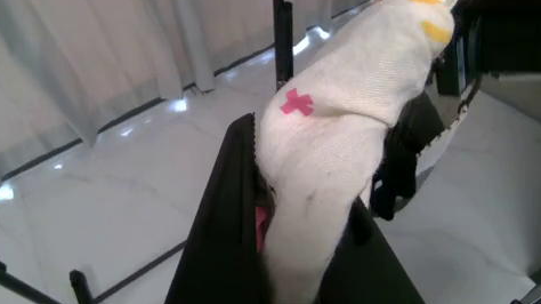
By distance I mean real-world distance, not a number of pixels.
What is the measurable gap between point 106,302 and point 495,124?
1483 mm

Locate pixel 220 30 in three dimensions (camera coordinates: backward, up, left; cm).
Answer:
(-153.4, 51.2, 21.0)

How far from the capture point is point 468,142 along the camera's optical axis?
1.396m

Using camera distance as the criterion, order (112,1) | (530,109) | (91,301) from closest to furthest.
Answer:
(91,301) → (112,1) → (530,109)

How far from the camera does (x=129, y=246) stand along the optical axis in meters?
1.201

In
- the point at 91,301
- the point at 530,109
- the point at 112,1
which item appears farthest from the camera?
the point at 530,109

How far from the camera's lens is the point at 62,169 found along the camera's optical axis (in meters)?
1.398

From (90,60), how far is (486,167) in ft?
4.813

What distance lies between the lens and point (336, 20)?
6.204 ft

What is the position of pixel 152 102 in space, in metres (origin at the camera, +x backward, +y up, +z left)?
(-1.561, 0.214, 0.511)

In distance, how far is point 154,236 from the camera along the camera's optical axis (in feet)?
4.007

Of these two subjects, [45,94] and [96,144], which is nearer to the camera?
[45,94]

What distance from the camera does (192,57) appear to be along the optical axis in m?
1.476

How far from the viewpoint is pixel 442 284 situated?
110.6 cm

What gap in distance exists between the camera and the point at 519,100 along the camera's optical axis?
1464 mm

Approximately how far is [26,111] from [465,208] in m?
1.549

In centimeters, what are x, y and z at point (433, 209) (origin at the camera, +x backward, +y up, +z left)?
(-124.0, -18.4, -51.8)

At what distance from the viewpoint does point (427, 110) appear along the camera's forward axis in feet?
3.733

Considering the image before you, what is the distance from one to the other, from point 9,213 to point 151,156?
552 mm

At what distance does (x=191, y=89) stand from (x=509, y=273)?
1.306 m

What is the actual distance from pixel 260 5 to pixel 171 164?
771mm

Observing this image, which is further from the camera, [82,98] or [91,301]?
[82,98]

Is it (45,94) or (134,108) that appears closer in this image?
(45,94)
